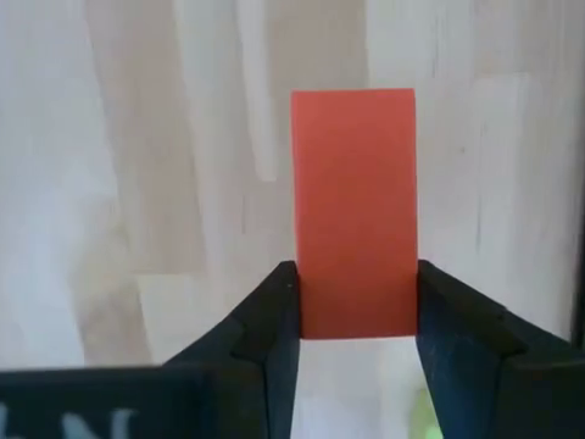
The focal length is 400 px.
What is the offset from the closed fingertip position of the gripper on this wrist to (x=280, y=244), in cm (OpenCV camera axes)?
(-2.3, -0.4, 10.8)

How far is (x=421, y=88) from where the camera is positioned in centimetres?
18.1

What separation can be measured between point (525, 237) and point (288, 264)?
14.1 centimetres

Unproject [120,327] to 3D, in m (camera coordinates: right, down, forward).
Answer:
(-0.108, 0.068, 0.254)

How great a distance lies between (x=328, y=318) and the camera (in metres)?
0.10

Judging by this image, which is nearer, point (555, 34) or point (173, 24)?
point (555, 34)

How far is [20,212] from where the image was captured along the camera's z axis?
249 mm

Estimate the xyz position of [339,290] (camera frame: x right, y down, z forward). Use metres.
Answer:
(0.012, 0.017, 0.096)

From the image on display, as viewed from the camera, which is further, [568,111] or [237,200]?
[237,200]

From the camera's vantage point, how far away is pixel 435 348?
0.08m

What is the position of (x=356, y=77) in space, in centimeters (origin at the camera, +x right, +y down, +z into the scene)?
(3.1, -6.8, 18.6)

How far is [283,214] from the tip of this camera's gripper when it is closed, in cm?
10.8

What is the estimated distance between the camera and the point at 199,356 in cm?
6.1

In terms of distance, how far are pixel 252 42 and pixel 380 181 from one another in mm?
133

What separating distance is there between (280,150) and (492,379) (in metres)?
0.16

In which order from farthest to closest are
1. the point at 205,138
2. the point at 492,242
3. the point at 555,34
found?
the point at 205,138, the point at 492,242, the point at 555,34

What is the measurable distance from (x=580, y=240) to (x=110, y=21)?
0.853 feet

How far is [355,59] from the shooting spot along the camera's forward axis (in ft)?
0.60

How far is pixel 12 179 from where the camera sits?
24.5 cm

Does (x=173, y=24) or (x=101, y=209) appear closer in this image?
(x=173, y=24)

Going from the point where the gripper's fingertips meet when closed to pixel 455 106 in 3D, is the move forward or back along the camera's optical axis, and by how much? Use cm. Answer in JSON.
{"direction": "forward", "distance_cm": 7.1}

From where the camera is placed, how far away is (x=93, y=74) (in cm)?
21.6

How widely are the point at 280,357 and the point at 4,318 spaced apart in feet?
0.91

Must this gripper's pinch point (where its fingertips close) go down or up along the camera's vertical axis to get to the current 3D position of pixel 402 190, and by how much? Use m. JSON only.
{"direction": "up", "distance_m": 0.025}

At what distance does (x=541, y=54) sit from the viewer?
0.17 m

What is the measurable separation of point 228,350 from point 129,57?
0.642 feet

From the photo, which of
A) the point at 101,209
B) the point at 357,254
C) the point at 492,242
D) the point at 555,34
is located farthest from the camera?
the point at 101,209
